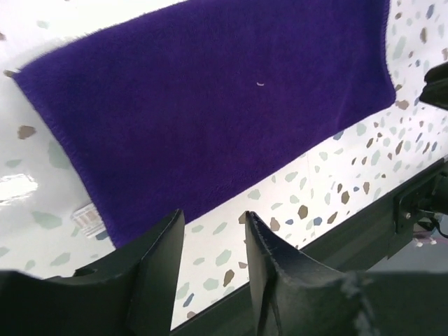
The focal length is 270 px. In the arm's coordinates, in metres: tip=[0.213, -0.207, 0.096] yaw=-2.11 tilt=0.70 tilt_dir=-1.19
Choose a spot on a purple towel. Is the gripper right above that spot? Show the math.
Purple towel: pixel (173, 108)
Going straight down, the gripper lands at: (170, 174)
Offset right in the picture ≈ 0.003 m
Offset up in the picture ≈ 0.051 m
Picture right, in the arm's axes = (cos(yaw), sin(yaw)) = (cos(-2.11), sin(-2.11)) = (-0.513, -0.858)
Picture up, in the arm's axes = (-sin(yaw), cos(yaw)) = (0.858, -0.513)
Move = offset right × picture right + offset up × picture up = 0.003 × (-0.513, -0.858) + 0.051 × (0.858, -0.513) = (0.042, -0.029) m
New position = tip + move = (0.213, -0.207) + (0.042, -0.029) = (0.255, -0.236) m
Distance to move = √(0.042² + (-0.029)²) = 0.051 m
Lined up (within 0.02 m)? 0.051 ≥ 0.02, so no
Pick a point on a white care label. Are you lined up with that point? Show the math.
White care label: pixel (87, 220)
Going straight down, the gripper lands at: (170, 174)
Offset right in the picture ≈ -0.063 m
Offset up in the picture ≈ -0.029 m
Picture right, in the arm's axes = (cos(yaw), sin(yaw)) = (cos(-2.11), sin(-2.11)) = (-0.513, -0.858)
Picture up, in the arm's axes = (-sin(yaw), cos(yaw)) = (0.858, -0.513)
Move = offset right × picture right + offset up × picture up = -0.063 × (-0.513, -0.858) + (-0.029) × (0.858, -0.513) = (0.007, 0.069) m
New position = tip + move = (0.213, -0.207) + (0.007, 0.069) = (0.220, -0.138) m
Distance to move = √(0.007² + 0.069²) = 0.069 m
Lined up (within 0.02 m)? 0.069 ≥ 0.02, so no
